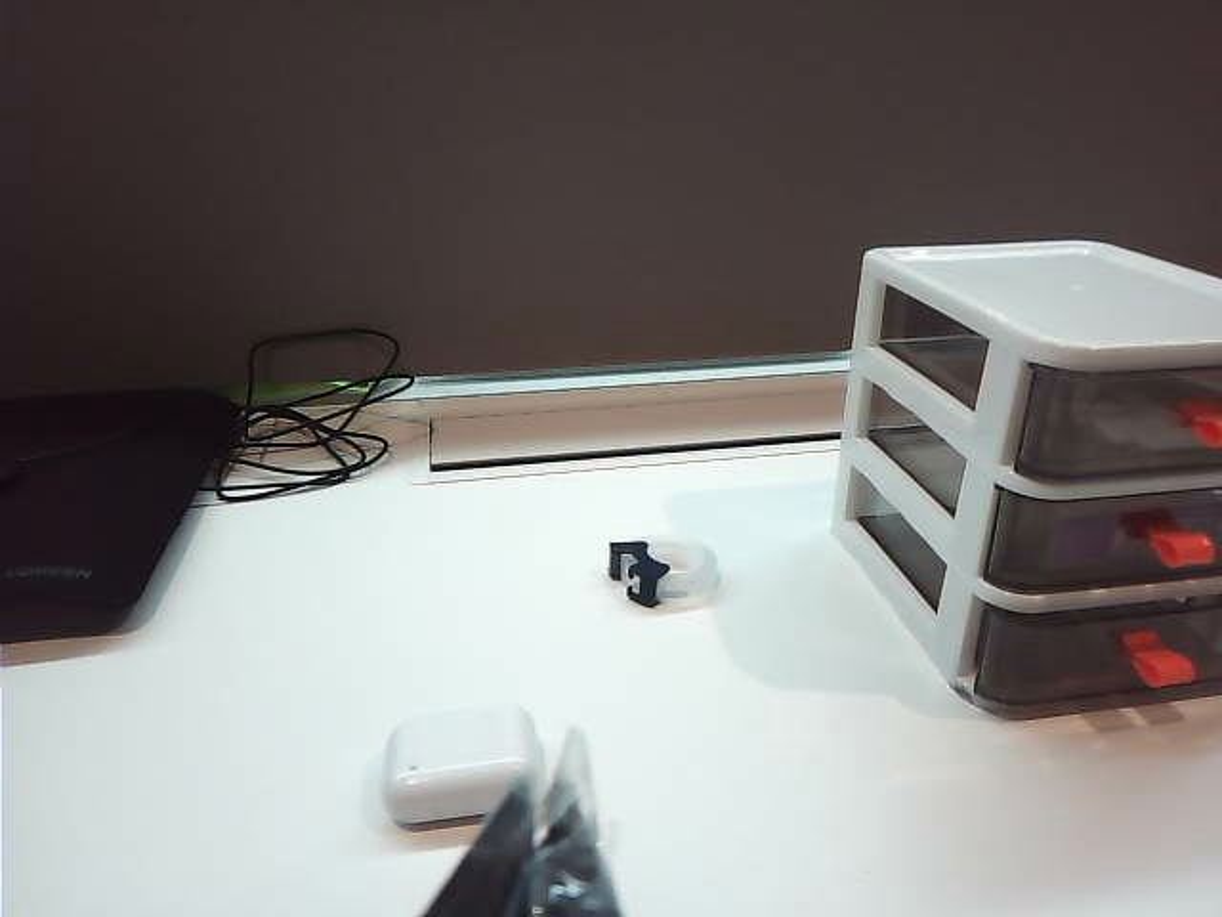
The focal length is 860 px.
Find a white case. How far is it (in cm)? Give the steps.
Pixel: (461, 767)
Edge pixels: (382, 776), (543, 758)
Span in the image = sqrt((543 - 382)^2 + (776 - 758)^2) = 162 px
Real span: about 5.7 cm
Depth = focal length * real span / span in the image = 860 * 5.7 / 162 = 30.3 cm
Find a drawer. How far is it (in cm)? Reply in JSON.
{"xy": [1108, 426], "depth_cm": 31.0}
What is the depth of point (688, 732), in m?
0.350
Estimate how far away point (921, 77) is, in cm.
62.7
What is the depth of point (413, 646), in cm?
40.0
